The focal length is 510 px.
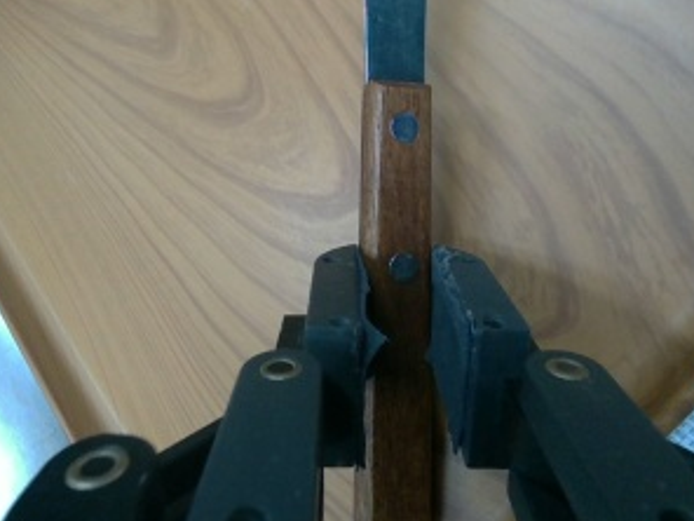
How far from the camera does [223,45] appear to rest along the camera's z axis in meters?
0.157

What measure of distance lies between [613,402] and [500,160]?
0.061 m

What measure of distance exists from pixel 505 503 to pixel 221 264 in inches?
3.87

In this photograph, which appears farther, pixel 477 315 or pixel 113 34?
pixel 113 34

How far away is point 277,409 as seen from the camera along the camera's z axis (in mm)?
63

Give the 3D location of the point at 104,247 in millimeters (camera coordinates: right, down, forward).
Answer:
(-87, -5, 184)

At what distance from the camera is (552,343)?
10.2 cm

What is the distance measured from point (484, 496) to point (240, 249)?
0.091 metres

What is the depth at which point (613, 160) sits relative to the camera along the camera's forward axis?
9.9 cm

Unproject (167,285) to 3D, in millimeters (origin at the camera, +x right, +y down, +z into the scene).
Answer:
(-58, 8, 165)

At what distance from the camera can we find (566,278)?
0.334 ft

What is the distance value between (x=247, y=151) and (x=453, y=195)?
6.6 cm

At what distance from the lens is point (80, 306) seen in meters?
0.190

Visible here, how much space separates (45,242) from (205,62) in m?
0.105

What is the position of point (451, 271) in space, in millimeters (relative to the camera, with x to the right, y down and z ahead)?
(18, 2, 87)

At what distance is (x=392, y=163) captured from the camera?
9.3cm

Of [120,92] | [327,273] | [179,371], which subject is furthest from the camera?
[120,92]

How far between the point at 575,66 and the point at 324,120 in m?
0.062

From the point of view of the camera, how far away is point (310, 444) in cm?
5.8

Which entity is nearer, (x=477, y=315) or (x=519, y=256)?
(x=477, y=315)

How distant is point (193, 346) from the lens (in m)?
0.156

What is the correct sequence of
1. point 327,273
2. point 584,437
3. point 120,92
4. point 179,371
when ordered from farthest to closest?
1. point 120,92
2. point 179,371
3. point 327,273
4. point 584,437

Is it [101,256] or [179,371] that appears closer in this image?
[179,371]
